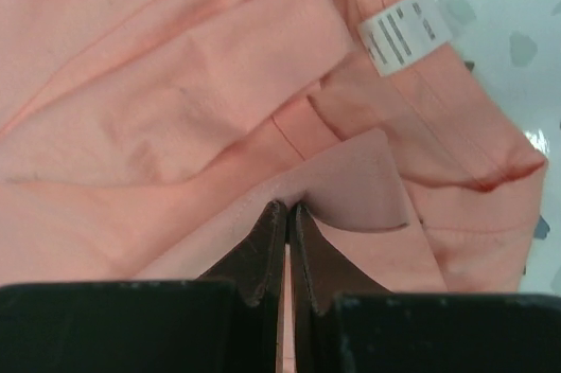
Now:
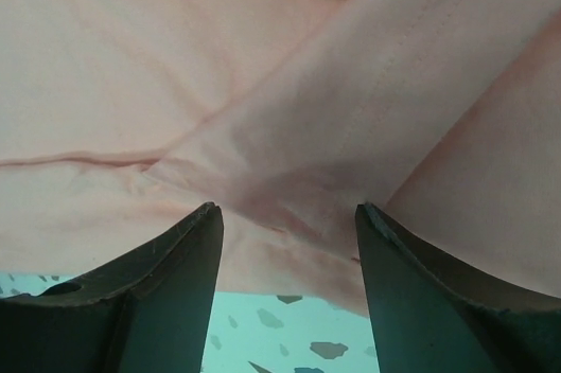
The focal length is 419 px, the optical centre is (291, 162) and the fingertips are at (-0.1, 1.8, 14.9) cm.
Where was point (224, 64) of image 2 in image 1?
[121, 230]
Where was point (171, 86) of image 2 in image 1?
[87, 248]
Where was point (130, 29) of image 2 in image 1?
[56, 217]
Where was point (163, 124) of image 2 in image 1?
[83, 272]
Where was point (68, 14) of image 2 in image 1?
[9, 213]
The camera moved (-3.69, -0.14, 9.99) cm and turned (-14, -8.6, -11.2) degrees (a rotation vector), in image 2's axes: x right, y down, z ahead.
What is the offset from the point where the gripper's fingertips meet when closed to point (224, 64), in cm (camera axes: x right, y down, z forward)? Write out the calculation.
Same point in image 1: (121, 230)
Lens distortion: small
Corrected for the turn = (121, 230) rotated by (14, 8.6, 11.2) degrees = (191, 100)
Parallax in y = 100 - 64 = 36 px
Pixels from centre = 100 - 162 = -62 px
Depth = (focal length * move down - pixels from centre * move ahead) / parallax = (419 * (-0.14) - (-62) * 9.99) / 36 = (-58.66 - (-619.38)) / 36 = 560.72 / 36 = 15.6 cm
Right of the camera = (x - centre x) * depth / focal length = (224 - 291) * 15.6 / 419 = -2.5 cm
Down from the camera = (y - centre y) * depth / focal length = (64 - 162) * 15.6 / 419 = -3.6 cm
Offset = (right, down, depth) - fingertips = (-2.5, -3.6, 15.6) - (-0.1, 1.8, 14.9) = (-2.4, -5.4, 0.7) cm
Between the fingers? no
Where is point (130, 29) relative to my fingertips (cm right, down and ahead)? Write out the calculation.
Same point in image 1: (56, 217)
Lens distortion: small
Corrected for the turn = (56, 217) rotated by (14, 8.6, 11.2) degrees = (135, 76)
Parallax in y = 76 - 29 = 47 px
Pixels from centre = 76 - 162 = -86 px
Depth = (focal length * move down - pixels from centre * move ahead) / parallax = (419 * (-0.14) - (-86) * 9.99) / 47 = (-58.66 - (-859.14)) / 47 = 800.48 / 47 = 17.0 cm
Right of the camera = (x - centre x) * depth / focal length = (130 - 291) * 17.0 / 419 = -6.5 cm
Down from the camera = (y - centre y) * depth / focal length = (29 - 162) * 17.0 / 419 = -5.4 cm
Offset = (right, down, depth) - fingertips = (-6.5, -5.4, 17.0) - (-0.1, 1.8, 14.9) = (-6.4, -7.2, 2.1) cm
Between the fingers? no
